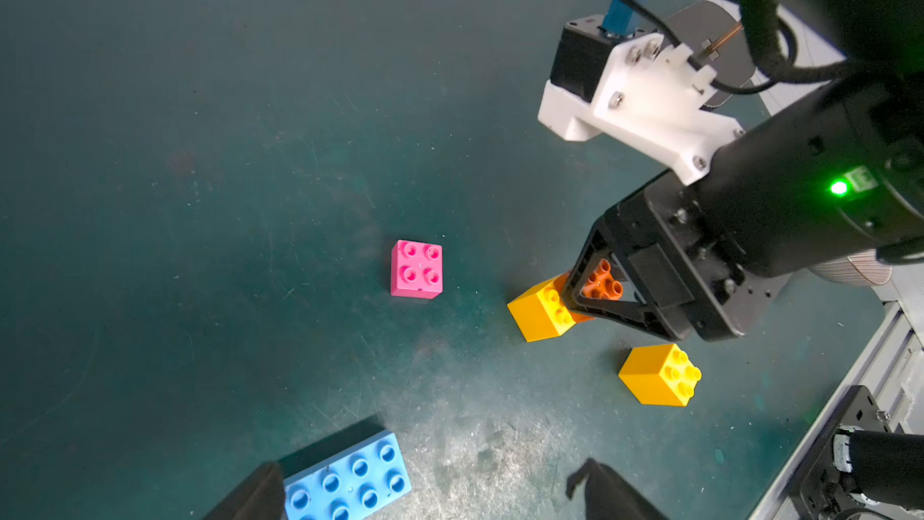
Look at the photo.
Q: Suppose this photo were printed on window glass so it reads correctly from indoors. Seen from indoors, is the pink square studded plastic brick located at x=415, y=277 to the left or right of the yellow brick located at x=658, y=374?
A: left
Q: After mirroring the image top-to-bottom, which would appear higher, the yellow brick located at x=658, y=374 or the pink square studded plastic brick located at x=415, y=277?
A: the yellow brick
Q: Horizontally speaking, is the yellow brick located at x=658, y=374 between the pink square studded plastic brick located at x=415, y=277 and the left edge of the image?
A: no
